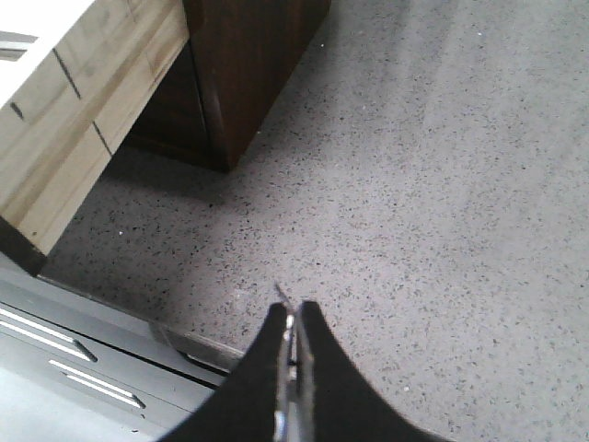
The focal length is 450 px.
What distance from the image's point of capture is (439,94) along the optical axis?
403mm

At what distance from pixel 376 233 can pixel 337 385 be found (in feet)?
0.808

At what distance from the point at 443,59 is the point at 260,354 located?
416 millimetres

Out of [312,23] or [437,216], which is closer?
[437,216]

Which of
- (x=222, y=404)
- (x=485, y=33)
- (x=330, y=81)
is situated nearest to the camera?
(x=222, y=404)

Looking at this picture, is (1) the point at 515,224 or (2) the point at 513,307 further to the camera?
(1) the point at 515,224

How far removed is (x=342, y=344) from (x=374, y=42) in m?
0.309

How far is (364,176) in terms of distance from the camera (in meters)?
0.345

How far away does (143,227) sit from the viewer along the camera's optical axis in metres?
0.316

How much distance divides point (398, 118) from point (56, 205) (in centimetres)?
28.8

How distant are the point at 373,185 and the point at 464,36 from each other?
224 millimetres

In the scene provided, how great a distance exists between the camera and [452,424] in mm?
243

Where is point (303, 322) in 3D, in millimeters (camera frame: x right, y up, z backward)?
(1, -24, -97)

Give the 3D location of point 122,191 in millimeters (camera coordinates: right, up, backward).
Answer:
(-129, 15, -335)

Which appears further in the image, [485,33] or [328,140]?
[485,33]

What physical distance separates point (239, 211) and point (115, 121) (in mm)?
139

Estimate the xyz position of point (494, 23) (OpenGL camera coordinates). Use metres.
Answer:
(0.203, 0.194, -0.470)

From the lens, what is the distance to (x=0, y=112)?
13.3 centimetres

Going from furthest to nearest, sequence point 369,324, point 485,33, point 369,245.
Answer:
point 485,33 → point 369,245 → point 369,324

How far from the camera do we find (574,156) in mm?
357

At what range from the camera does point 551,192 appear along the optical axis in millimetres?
335

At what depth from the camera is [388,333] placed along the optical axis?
0.893 ft

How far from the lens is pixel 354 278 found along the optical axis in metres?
0.294
